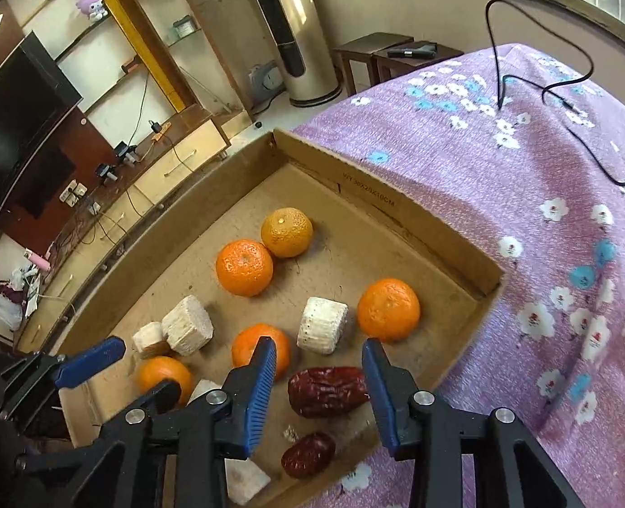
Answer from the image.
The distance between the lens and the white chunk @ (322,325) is 5.4 inches.
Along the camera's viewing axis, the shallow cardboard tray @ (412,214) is 6.0 inches out.
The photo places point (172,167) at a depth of 54.9 inches.
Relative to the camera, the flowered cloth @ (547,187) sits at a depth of 6.6 inches.
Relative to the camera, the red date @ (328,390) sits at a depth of 4.9 inches.
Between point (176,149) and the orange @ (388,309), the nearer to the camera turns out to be the orange @ (388,309).
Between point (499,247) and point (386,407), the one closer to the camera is point (386,407).
